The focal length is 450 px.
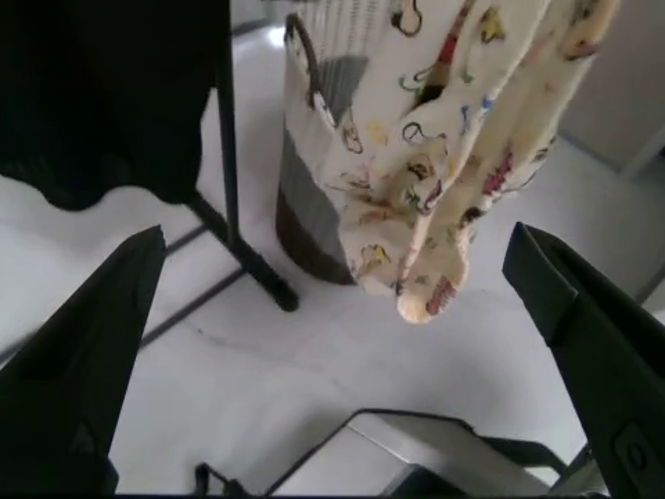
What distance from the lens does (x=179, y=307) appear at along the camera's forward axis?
899 millimetres

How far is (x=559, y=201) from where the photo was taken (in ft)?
4.007

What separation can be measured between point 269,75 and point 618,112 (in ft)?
3.191

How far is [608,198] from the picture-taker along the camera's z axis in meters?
1.259

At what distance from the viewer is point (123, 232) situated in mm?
964

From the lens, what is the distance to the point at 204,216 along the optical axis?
1.010m

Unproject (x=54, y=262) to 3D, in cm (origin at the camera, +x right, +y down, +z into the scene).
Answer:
(-58.3, 2.8, 90.5)

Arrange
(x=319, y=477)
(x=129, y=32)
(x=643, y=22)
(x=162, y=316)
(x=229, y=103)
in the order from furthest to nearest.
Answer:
(x=643, y=22), (x=162, y=316), (x=229, y=103), (x=319, y=477), (x=129, y=32)

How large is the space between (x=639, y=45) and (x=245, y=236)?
107.8cm

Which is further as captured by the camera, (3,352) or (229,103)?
(3,352)

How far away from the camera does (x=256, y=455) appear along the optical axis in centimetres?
78.1

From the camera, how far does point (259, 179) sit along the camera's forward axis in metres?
1.111

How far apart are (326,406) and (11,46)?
722 mm

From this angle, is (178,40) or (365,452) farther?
(365,452)

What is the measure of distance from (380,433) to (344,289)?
0.429m

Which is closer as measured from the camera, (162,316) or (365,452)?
(365,452)

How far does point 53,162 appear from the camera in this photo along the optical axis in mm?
541

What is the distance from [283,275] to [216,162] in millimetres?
353

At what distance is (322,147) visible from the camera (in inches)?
24.97

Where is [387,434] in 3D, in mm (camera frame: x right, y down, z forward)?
(69, 237, 582)

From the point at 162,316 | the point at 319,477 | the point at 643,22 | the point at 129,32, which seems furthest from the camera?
the point at 643,22

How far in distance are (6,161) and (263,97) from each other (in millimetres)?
815

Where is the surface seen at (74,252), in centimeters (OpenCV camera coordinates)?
(-55.1, 0.8, 92.4)
